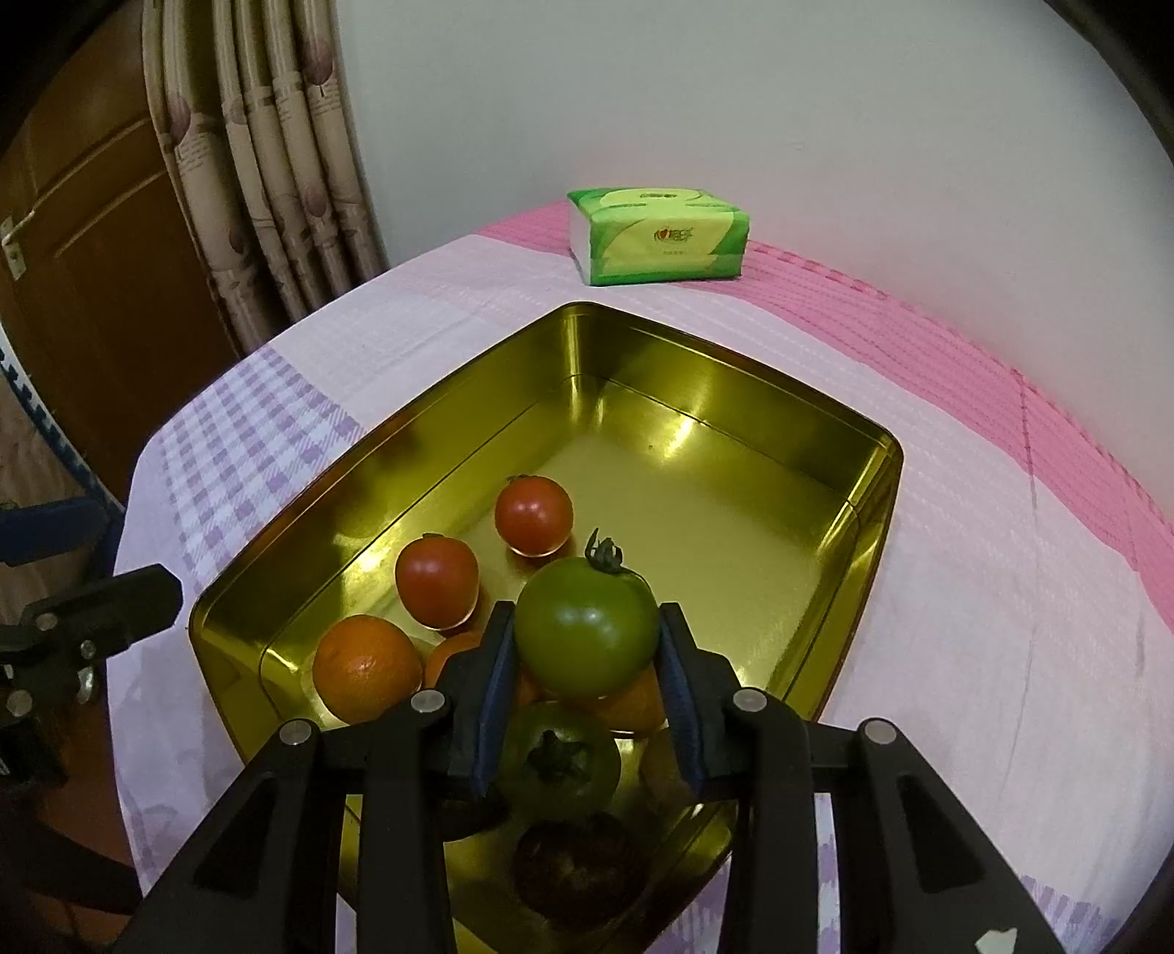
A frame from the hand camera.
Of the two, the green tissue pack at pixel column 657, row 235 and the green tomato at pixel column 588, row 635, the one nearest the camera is the green tomato.
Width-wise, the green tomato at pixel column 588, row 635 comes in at 3.6 cm.
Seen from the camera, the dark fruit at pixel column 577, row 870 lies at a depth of 8.9 cm.
